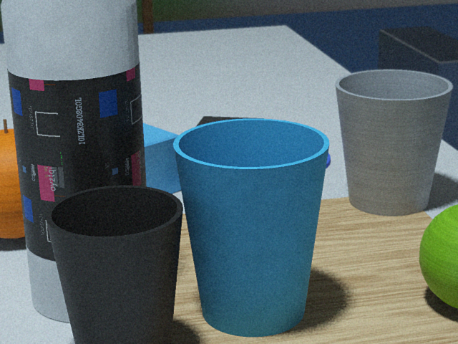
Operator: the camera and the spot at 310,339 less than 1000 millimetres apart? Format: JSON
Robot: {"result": true}
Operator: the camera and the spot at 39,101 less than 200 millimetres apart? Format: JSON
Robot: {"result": false}
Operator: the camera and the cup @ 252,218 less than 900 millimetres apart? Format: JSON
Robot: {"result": true}
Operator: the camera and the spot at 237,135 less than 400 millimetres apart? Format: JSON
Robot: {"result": false}
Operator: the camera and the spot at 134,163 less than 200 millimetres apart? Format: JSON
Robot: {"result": false}
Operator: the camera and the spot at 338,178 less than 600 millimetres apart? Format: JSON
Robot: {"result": false}
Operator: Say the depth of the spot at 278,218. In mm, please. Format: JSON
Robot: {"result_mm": 506}
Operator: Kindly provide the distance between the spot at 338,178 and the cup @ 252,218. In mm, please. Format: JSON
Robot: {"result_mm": 287}
